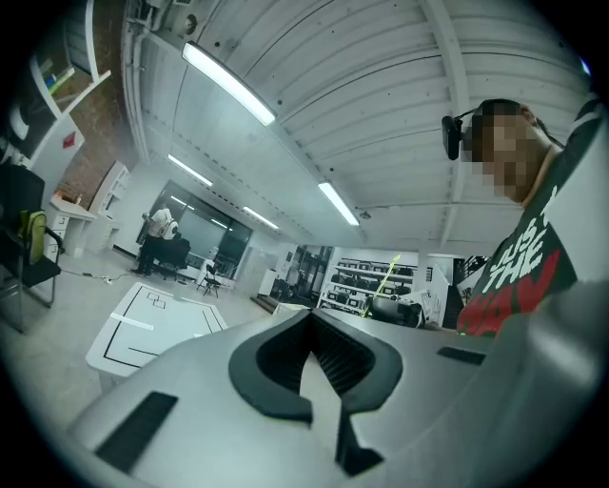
Input: From where the camera stands, is point [275, 290] or point [206, 277] closer? Answer in a sentence.
Output: Point [206, 277] is the nearer one.
Input: How far into the scene is point [336, 240], counting from the camera? Roughly is fine. Answer in a sentence.
Output: It's about 4.9 m away.
Input: What's the depth to point [261, 185]? Roughly is fine. Tell me briefly.
Output: Somewhere near 3.1 m.
Input: Point [265, 175] is how far from the camera? Roughly is fine. Tell me briefly.
Output: Roughly 2.7 m.
Input: Which of the two, point [198, 275] or point [328, 204], is further from the camera? Answer in a sentence.
Output: I'd go with point [198, 275].
Input: Any idea how far point [265, 175] is from point [328, 204]? Roughly is fine. Answer in a sentence.
Output: The distance is about 1.5 m.
Input: Find the distance between point [206, 277] and point [198, 275]. Roughly is fine. Answer in a sentence.
Output: It's about 0.8 m.
